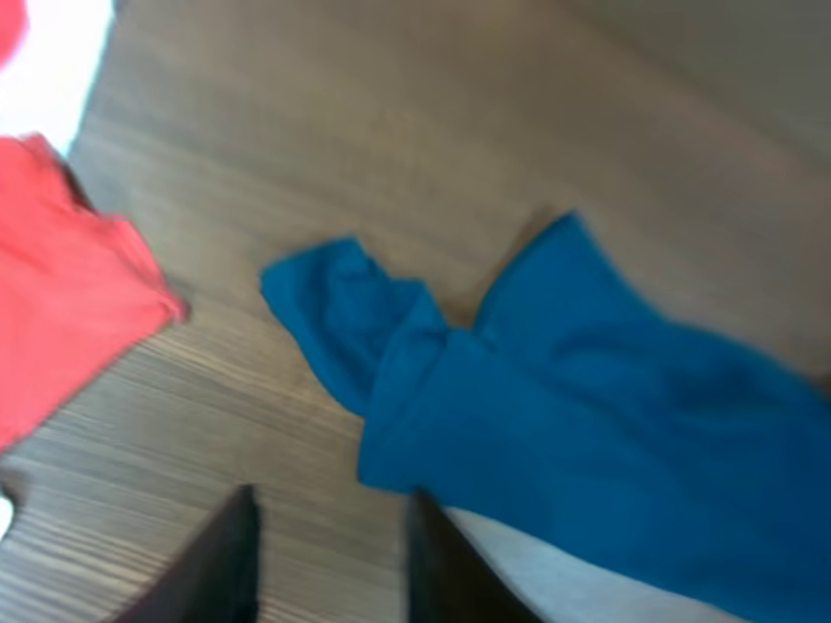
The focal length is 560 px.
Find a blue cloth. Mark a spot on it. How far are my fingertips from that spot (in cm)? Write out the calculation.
Where the fingertips would meet: at (330, 511), depth ≈ 9.5 cm
Blue cloth: at (591, 423), depth ≈ 41.2 cm
Forward = object depth − fingertip depth = 41.2 − 9.5 = 31.7 cm
Right of the fingertips ≈ 18.8 cm
Down from the fingertips ≈ 4.7 cm
Distance = √(forward² + right² + down²) = √(31.7² + 18.8² + 4.7²) = 37.2 cm
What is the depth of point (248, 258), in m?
0.392
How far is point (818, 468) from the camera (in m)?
0.448
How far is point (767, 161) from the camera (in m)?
0.503
